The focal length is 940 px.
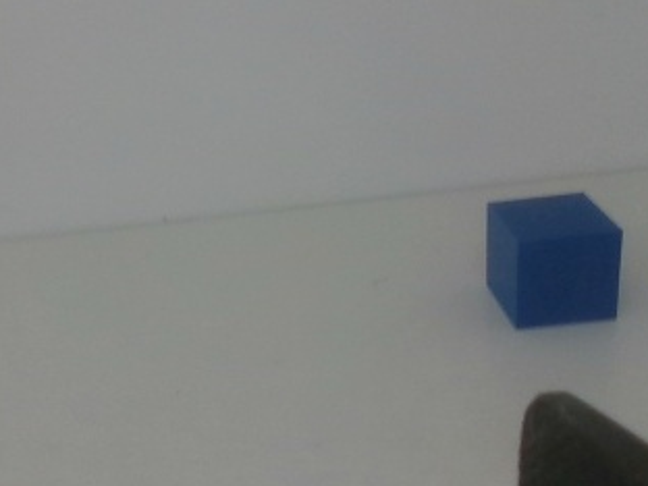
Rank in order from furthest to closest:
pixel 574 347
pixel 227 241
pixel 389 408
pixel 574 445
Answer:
pixel 227 241, pixel 574 347, pixel 389 408, pixel 574 445

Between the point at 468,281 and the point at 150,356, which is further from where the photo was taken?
the point at 468,281

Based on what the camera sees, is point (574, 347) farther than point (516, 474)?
Yes

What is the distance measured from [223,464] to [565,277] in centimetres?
19.5

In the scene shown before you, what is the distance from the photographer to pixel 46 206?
62.5 cm

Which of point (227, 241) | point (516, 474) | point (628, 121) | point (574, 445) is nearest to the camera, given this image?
point (574, 445)

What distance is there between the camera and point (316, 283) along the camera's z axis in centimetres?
55.8

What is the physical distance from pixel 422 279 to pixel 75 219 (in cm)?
24.2

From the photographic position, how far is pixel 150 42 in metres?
0.59

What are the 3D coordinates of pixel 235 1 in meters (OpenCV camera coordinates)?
(-0.055, -0.152, 0.585)

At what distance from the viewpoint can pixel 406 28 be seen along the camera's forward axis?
1.999ft

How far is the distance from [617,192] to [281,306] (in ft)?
0.83

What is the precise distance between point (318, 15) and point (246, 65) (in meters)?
0.06

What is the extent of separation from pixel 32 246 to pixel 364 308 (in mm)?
249

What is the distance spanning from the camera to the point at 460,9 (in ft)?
2.00

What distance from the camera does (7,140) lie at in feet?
1.97

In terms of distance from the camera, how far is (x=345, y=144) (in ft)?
2.09

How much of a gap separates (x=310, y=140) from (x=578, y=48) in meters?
0.18

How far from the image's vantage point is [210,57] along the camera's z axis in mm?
598

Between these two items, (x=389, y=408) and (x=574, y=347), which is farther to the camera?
(x=574, y=347)

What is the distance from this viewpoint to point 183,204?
2.097 ft

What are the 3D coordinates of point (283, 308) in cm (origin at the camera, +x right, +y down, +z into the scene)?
(-2.3, 3.7, 53.5)

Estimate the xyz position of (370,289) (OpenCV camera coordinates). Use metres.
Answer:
(0.027, 0.027, 0.549)
